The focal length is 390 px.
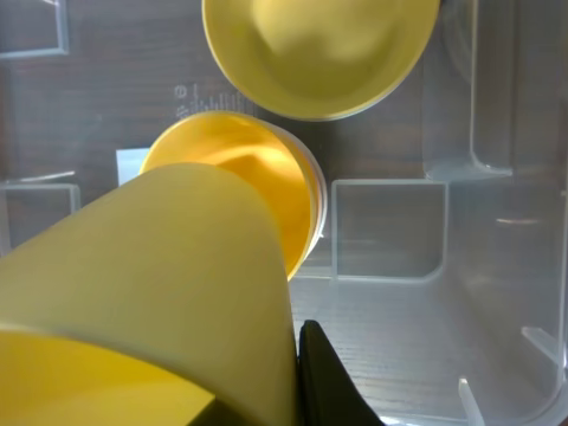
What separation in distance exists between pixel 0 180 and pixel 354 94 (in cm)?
29.8

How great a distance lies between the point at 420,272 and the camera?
0.860ft

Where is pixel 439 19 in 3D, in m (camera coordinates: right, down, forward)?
(0.099, -0.123, 0.241)

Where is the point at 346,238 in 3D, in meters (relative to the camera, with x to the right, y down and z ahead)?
(0.044, 0.018, 0.269)

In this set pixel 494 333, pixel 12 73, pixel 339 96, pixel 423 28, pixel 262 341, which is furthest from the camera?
pixel 12 73

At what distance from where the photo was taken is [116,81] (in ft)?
0.944

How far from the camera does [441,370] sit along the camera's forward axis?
0.267 metres

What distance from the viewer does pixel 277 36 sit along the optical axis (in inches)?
9.21

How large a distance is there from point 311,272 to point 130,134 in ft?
0.560

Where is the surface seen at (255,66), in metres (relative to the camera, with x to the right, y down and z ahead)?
(-0.017, -0.085, 0.224)

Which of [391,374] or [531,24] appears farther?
[391,374]

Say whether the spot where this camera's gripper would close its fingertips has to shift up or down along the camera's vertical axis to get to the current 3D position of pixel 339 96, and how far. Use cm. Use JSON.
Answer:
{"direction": "up", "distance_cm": 10.4}

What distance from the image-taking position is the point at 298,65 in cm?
23.7

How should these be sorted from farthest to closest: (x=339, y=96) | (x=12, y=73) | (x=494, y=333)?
(x=12, y=73) > (x=494, y=333) > (x=339, y=96)

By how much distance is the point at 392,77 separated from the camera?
19.9 centimetres

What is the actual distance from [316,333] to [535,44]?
0.246 m

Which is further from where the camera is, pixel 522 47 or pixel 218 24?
pixel 522 47

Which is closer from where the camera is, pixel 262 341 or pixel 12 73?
pixel 262 341

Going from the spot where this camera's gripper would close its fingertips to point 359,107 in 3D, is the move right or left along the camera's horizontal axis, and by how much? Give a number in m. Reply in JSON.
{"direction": "right", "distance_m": 0.038}

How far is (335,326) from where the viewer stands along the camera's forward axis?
0.278 meters

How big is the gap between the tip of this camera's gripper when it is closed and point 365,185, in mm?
184

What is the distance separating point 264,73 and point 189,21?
0.288 ft

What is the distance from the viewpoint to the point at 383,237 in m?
0.264

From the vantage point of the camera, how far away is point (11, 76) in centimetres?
30.6

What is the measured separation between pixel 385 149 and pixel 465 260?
3.63 inches

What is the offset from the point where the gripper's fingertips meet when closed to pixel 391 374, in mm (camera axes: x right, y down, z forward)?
(76, 82, 180)

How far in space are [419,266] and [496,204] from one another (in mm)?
64
